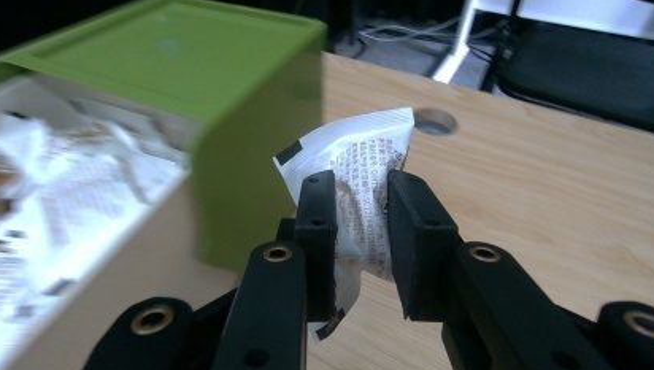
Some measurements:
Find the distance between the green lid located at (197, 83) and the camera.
Roughly 6.7 in
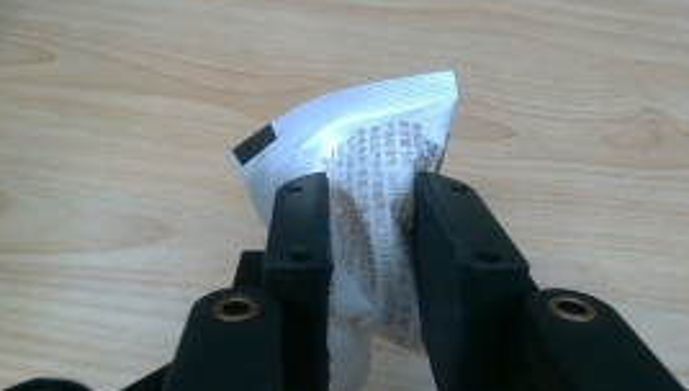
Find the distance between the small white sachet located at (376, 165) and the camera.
Roughly 4.2 in
